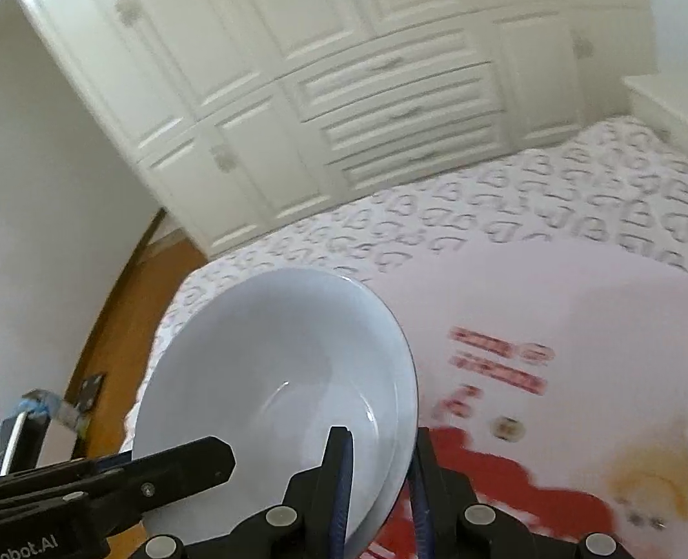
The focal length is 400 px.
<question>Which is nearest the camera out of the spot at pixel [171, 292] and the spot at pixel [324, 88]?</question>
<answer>the spot at pixel [324, 88]</answer>
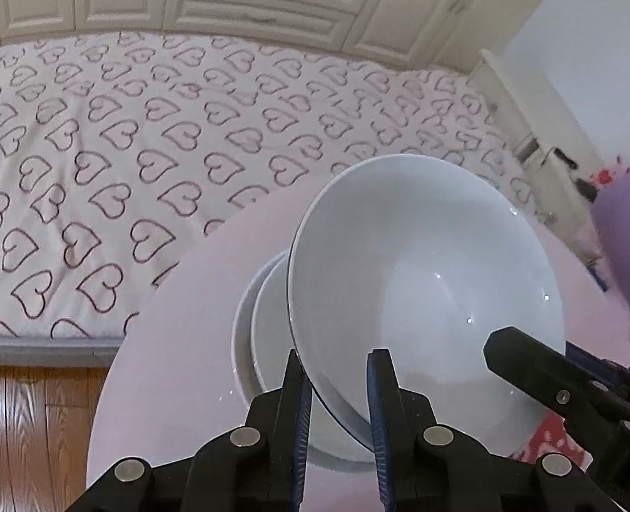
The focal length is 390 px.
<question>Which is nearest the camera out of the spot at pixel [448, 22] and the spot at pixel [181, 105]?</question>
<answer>the spot at pixel [181, 105]</answer>
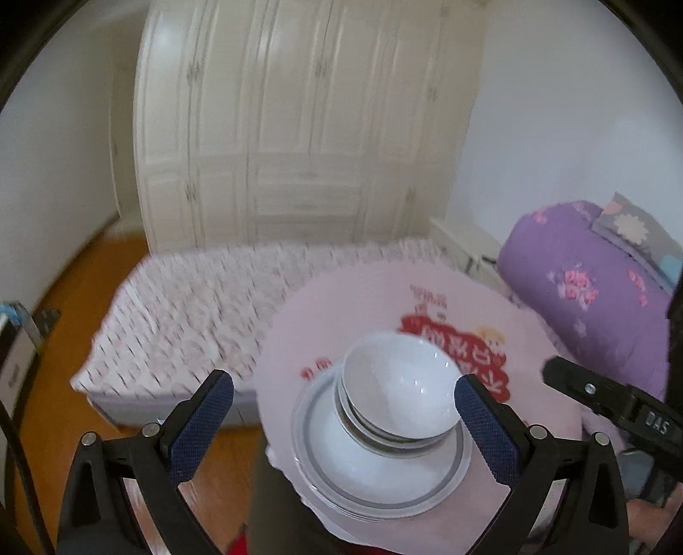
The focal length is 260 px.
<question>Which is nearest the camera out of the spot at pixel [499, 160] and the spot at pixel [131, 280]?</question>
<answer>the spot at pixel [131, 280]</answer>
